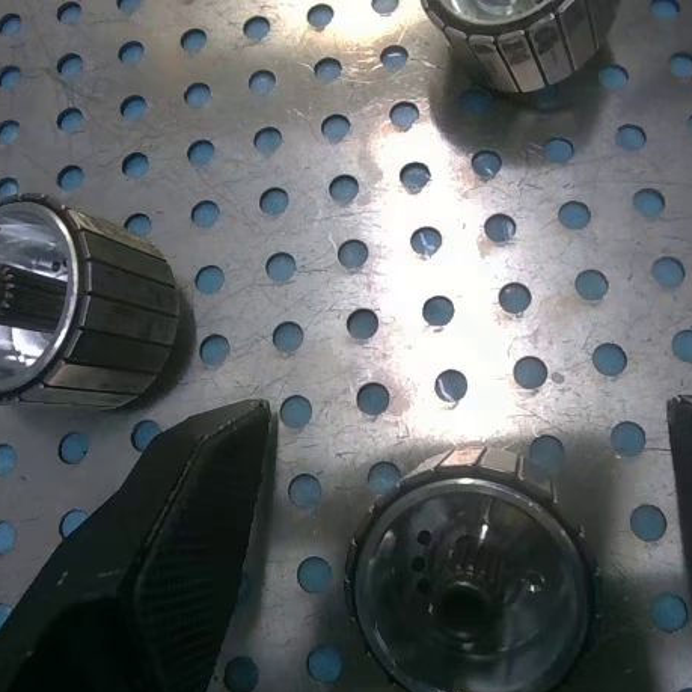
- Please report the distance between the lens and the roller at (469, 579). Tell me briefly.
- I'd say 82 millimetres.
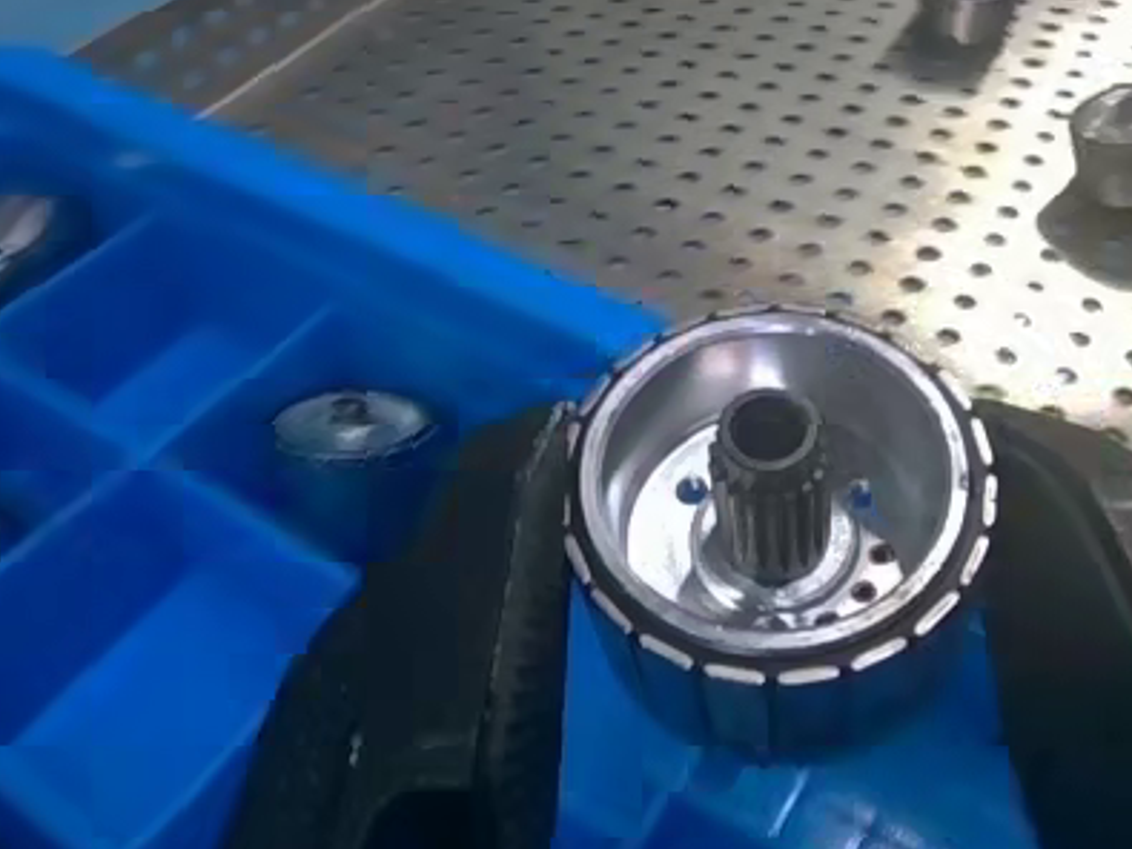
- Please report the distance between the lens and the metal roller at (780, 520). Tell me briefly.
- I'd say 90 millimetres.
